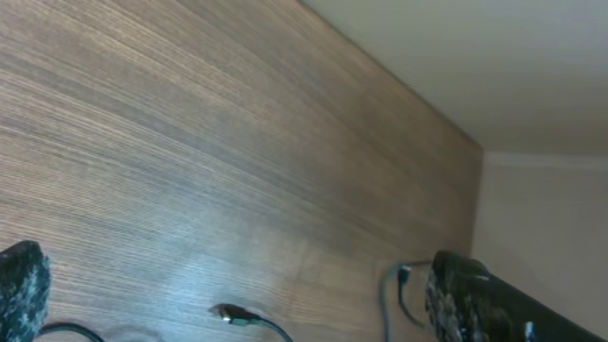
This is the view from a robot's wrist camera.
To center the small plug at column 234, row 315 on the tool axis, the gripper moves 0.9 cm to the left and 33.6 cm down.
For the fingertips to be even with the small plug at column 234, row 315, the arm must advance 26.1 cm.
